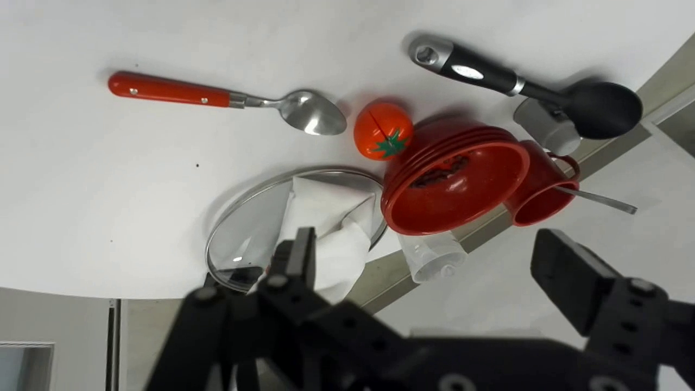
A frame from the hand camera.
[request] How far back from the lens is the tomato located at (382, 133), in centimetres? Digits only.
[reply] 37.0
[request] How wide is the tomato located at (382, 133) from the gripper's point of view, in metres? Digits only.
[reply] 0.056
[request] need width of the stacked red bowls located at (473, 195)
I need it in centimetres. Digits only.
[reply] 14.8
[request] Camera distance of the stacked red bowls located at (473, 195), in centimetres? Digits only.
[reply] 48.4
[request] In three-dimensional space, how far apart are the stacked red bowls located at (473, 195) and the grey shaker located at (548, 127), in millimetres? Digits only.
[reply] 111
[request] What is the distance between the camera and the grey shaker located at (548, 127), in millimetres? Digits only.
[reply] 432
